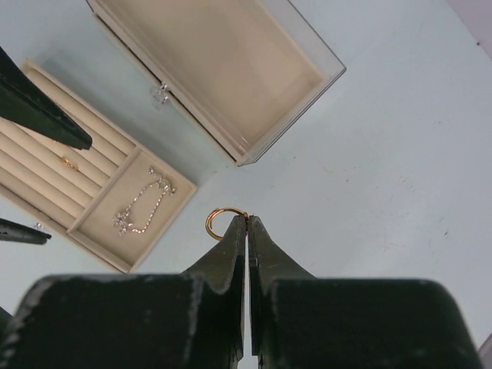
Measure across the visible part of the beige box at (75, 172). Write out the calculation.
Physical size ≈ 13.2 cm
Edges: (40, 220), (112, 123)
Apparent size = √((112 − 40)² + (220 − 123)²) = 121 px
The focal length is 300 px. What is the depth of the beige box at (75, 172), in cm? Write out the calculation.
Depth = focal length × physical size / apparent size = 300 × 13.2 / 121 = 32.7 cm
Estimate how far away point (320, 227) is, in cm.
40.7
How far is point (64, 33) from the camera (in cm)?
34.5
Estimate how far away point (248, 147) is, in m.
0.331
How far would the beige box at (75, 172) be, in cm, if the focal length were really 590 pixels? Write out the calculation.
Depth = focal length × physical size / apparent size = 590 × 13.2 / 121 = 64.4 cm
